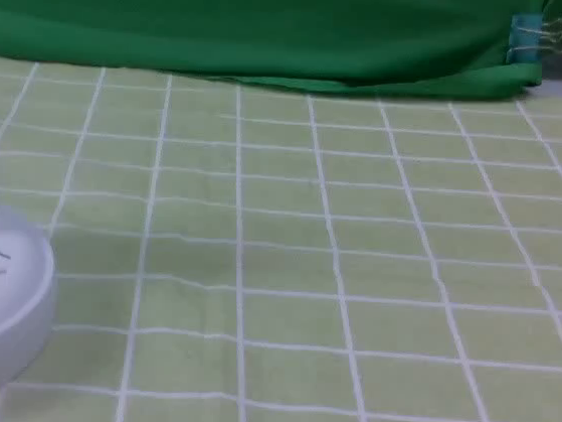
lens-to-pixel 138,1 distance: 0.610m.
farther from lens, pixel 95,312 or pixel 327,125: Pixel 327,125.
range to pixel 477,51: 0.634m.
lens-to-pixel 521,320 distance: 0.432m.
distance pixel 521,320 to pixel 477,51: 0.254m.
